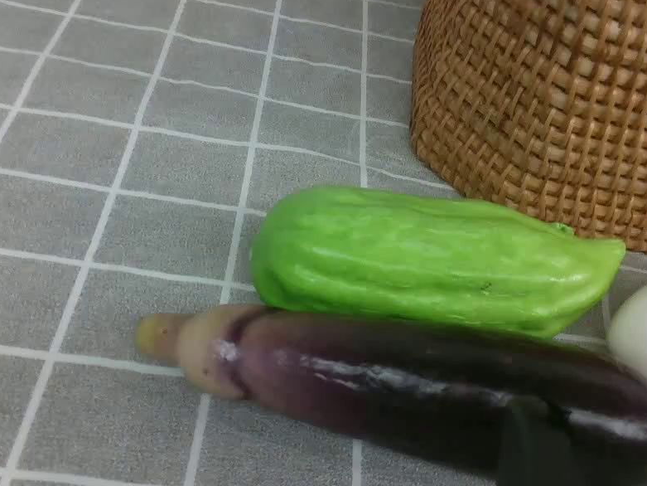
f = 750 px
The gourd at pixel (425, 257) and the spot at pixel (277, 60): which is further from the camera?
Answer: The spot at pixel (277, 60).
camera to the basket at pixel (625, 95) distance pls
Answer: 11.1 inches.
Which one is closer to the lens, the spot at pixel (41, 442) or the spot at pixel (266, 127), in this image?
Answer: The spot at pixel (41, 442).
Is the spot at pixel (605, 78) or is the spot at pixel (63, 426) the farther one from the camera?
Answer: The spot at pixel (605, 78).
